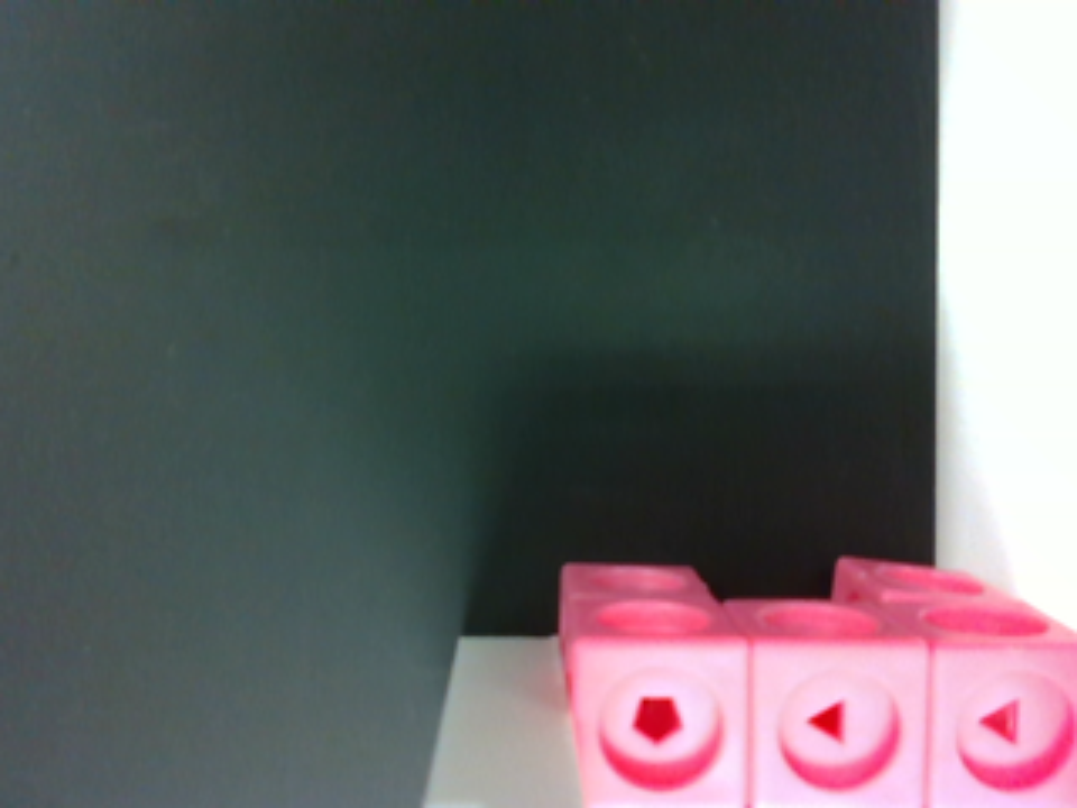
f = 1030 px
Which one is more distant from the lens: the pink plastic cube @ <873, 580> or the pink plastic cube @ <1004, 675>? The pink plastic cube @ <873, 580> is further away.
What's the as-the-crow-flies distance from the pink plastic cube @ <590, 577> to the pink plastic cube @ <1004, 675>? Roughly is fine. I'd say 2 inches.
